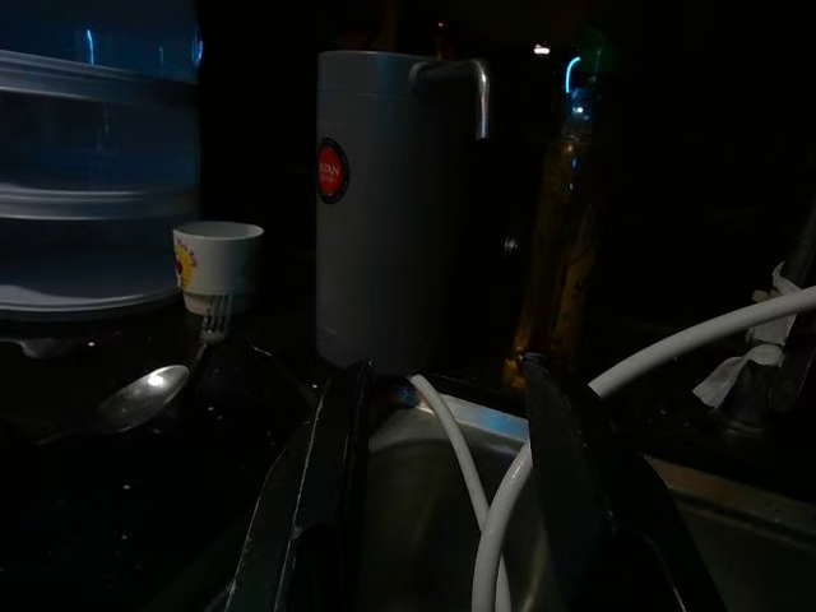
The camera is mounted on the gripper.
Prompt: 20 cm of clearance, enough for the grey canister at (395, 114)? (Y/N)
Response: Y.

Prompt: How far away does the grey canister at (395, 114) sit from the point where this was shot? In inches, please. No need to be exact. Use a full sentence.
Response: The distance between the lens and the grey canister at (395, 114) is 14 in.

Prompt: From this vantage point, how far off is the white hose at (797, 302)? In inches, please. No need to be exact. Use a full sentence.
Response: Along the camera's viewing axis, the white hose at (797, 302) is 10 in out.

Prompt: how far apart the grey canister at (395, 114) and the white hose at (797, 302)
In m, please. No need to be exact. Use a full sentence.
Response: Measured in 3D, the distance from the grey canister at (395, 114) to the white hose at (797, 302) is 0.25 m.

